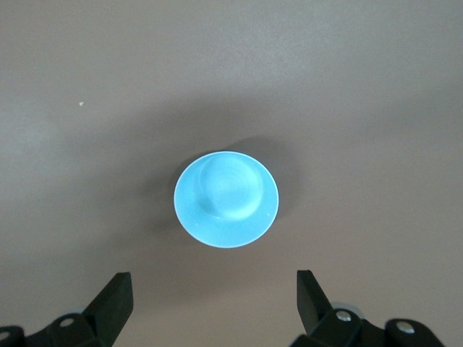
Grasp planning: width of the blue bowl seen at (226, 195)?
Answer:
Approx. 12.6 cm.
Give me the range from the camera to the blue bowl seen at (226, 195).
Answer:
Approx. 37.3 cm.
